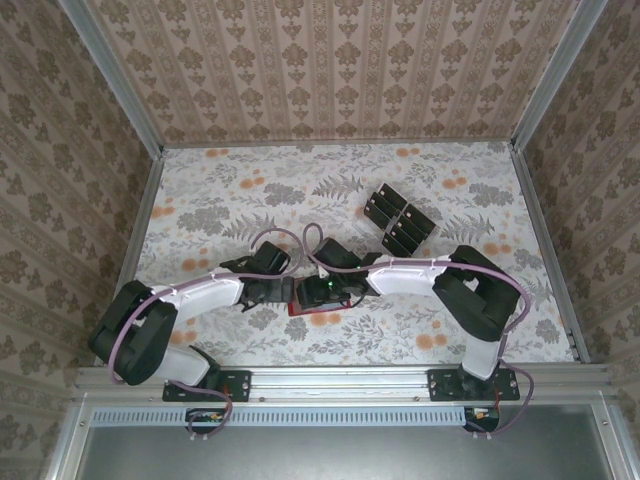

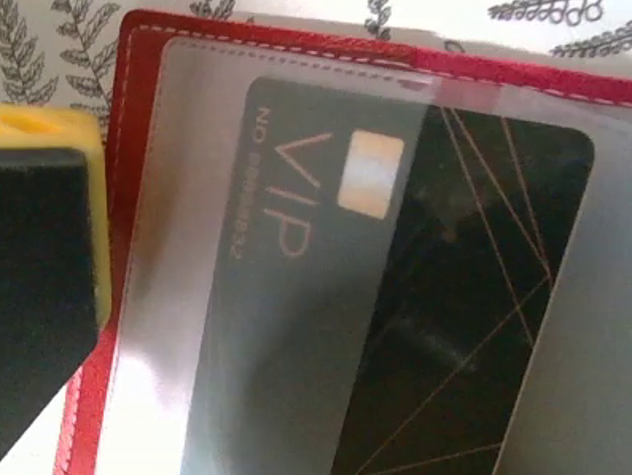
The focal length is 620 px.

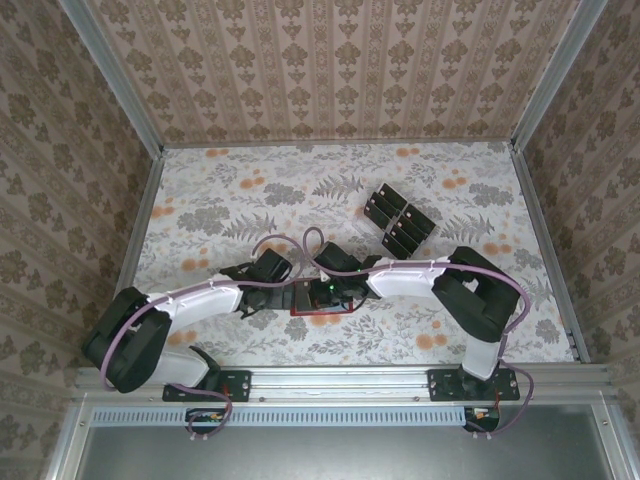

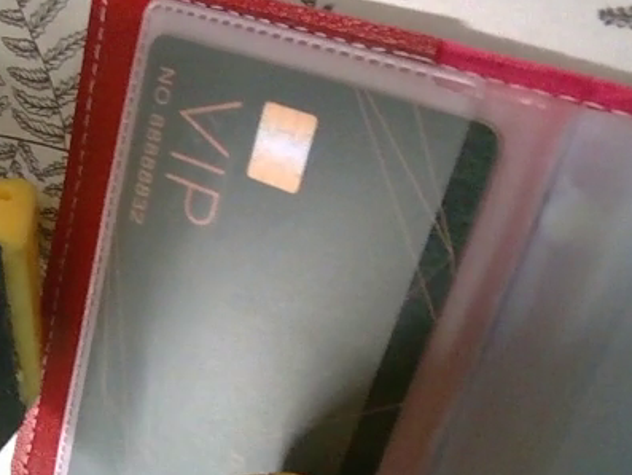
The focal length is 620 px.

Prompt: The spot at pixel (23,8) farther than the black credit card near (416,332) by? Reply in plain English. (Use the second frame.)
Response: By about 4.3 centimeters.

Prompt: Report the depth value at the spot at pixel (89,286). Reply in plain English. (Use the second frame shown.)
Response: Looks like 9.9 centimeters.

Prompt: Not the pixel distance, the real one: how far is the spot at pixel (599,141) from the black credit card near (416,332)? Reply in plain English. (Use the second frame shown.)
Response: It comes to 3.5 centimeters.

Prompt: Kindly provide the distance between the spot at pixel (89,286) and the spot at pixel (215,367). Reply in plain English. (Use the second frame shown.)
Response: It's about 2.7 centimeters.

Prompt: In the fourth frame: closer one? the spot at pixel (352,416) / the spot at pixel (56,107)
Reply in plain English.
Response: the spot at pixel (352,416)

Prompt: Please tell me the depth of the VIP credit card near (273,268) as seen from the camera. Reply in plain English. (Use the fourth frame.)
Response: Somewhere near 9.6 centimeters.

